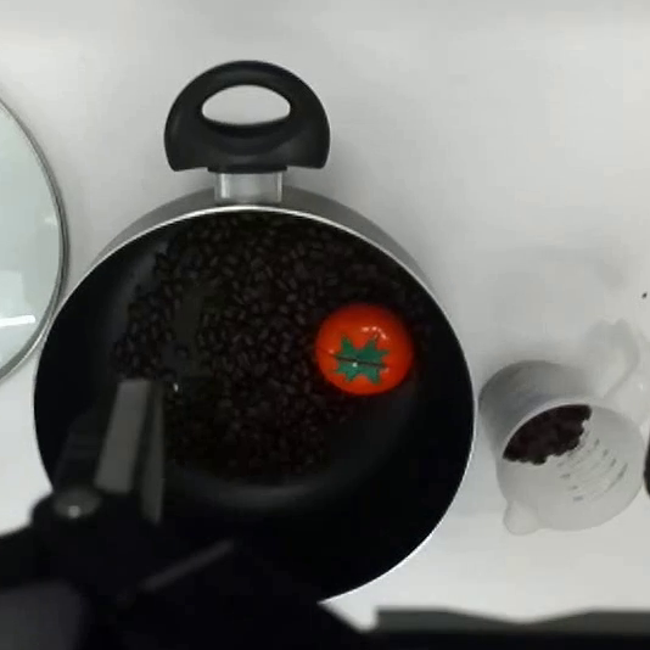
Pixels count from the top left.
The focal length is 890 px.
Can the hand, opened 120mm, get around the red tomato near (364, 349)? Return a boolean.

true

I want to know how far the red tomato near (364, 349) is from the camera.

54.4cm

